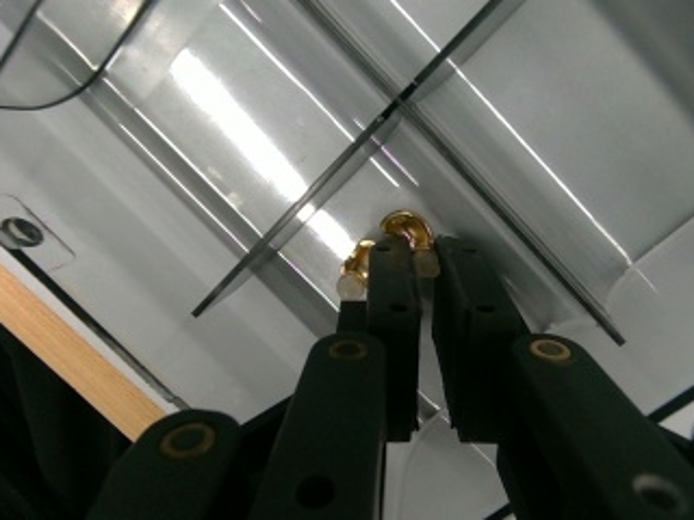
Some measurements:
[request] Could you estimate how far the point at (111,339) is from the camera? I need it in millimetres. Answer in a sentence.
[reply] The estimated depth of the point at (111,339) from the camera is 136 millimetres.
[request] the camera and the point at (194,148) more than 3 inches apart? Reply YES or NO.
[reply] YES
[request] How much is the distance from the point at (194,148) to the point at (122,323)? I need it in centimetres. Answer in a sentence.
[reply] The point at (194,148) and the point at (122,323) sit about 5.5 centimetres from each other.
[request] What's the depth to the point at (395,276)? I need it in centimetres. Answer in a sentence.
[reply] Measured from the camera, the point at (395,276) is 8.4 centimetres away.
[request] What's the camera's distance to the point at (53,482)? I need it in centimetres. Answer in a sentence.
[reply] From the lens, the point at (53,482) is about 20.4 centimetres away.
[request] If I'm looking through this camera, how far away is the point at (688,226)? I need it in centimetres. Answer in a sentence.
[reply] In this image, the depth of the point at (688,226) is roughly 9.7 centimetres.
